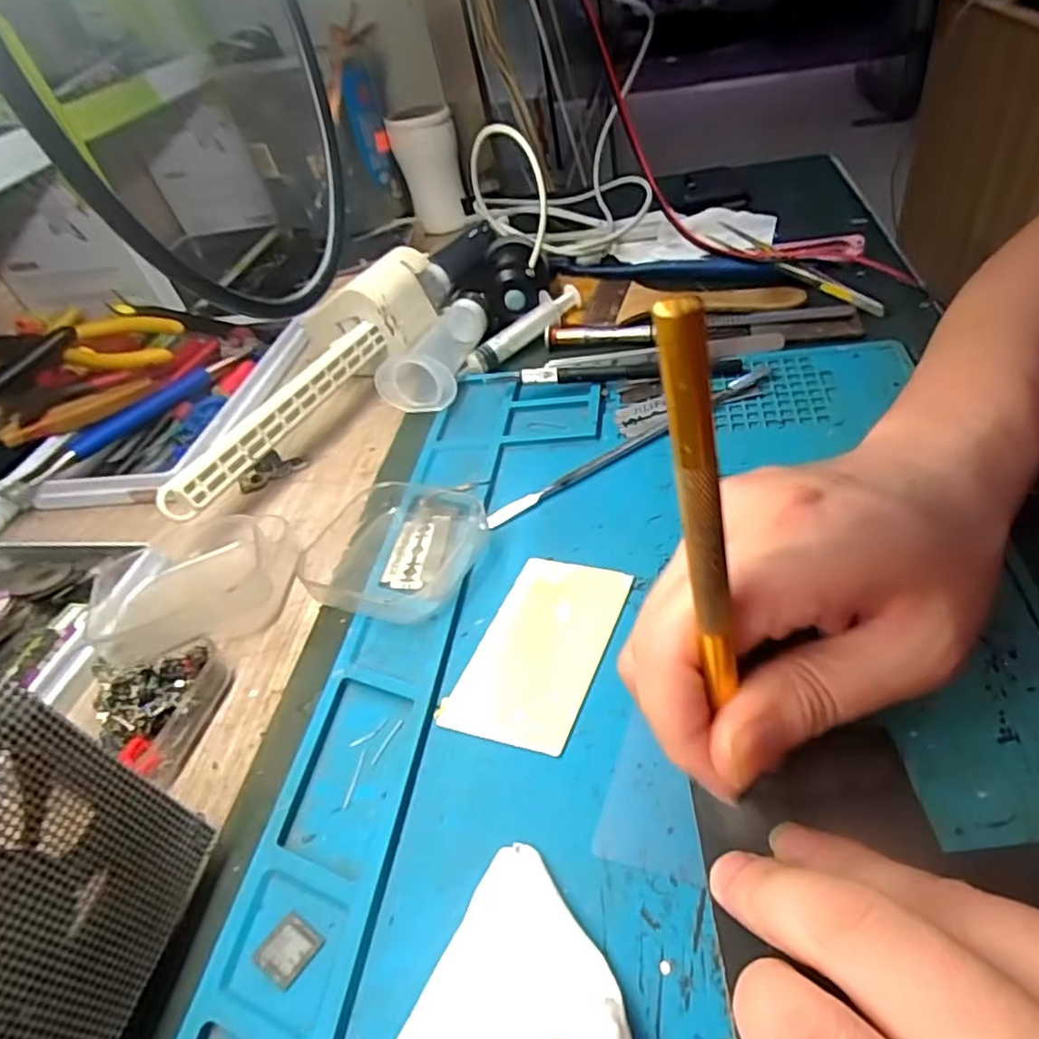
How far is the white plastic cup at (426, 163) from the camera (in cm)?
53.3
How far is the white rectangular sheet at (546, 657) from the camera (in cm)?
22.8
